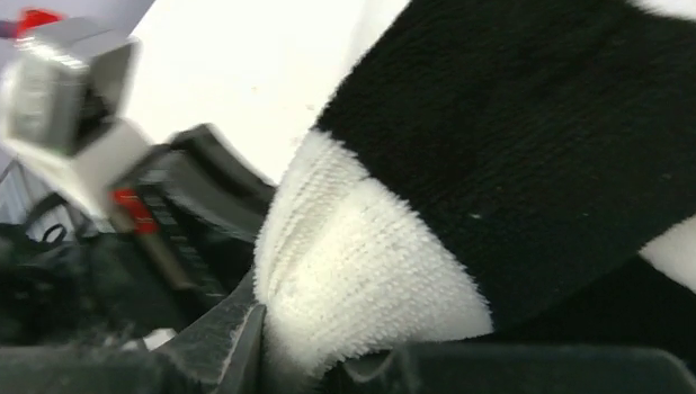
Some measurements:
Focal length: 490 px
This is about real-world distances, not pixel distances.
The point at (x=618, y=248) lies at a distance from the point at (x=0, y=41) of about 66.3 cm.
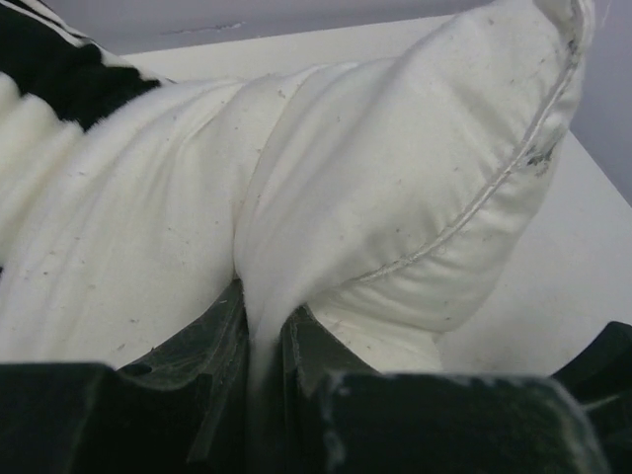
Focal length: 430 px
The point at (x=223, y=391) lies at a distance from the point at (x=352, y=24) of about 60.2 cm.
